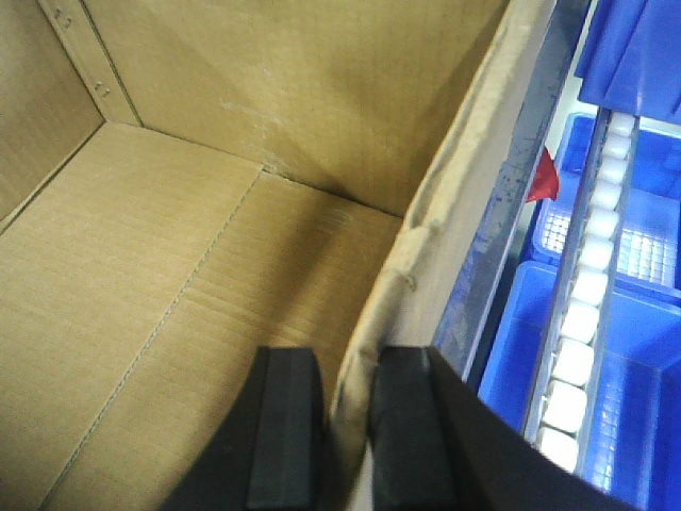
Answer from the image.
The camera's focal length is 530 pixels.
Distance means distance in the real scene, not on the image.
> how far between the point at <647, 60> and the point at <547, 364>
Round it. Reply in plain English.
The actual distance between the point at <647, 60> and the point at <547, 364> is close to 30 centimetres.
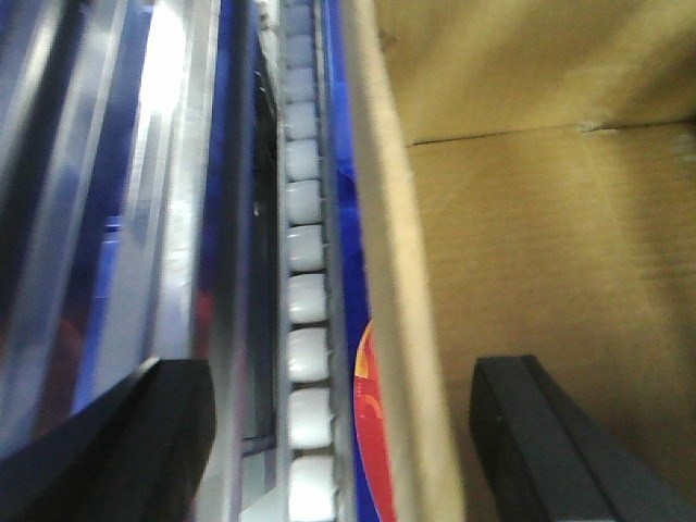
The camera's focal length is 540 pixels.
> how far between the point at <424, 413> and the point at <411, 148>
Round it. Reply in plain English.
The actual distance between the point at <424, 413> and the point at <411, 148> is close to 29 centimetres.
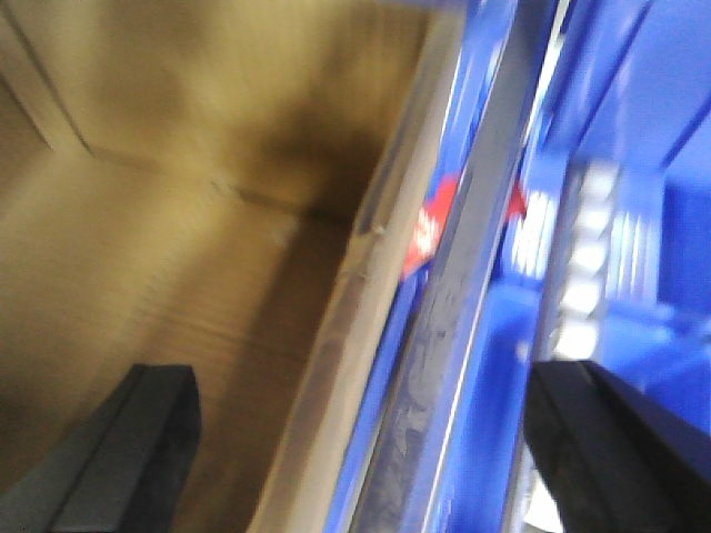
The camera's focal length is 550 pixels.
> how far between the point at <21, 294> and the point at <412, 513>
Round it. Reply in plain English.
The actual distance between the point at <21, 294> and the point at <412, 513> is close to 28 centimetres.
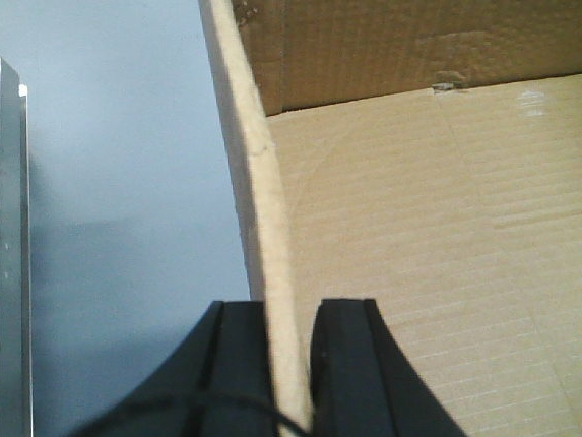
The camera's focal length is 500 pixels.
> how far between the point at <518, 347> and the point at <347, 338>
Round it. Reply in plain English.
The actual distance between the point at <518, 347> and the point at <347, 338> is close to 23 centimetres.
